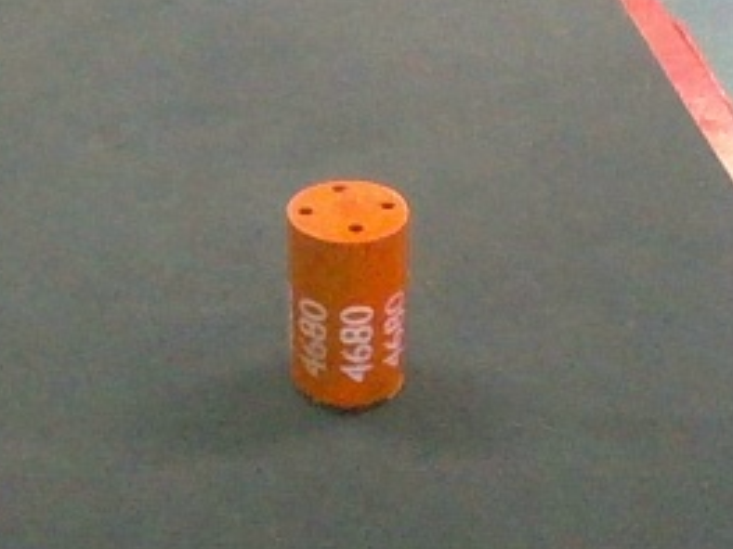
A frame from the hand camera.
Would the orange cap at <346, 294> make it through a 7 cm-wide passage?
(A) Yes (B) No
(A) Yes
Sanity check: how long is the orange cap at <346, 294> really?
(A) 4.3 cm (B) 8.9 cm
(B) 8.9 cm
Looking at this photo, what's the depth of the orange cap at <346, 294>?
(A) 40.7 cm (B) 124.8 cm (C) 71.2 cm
(A) 40.7 cm
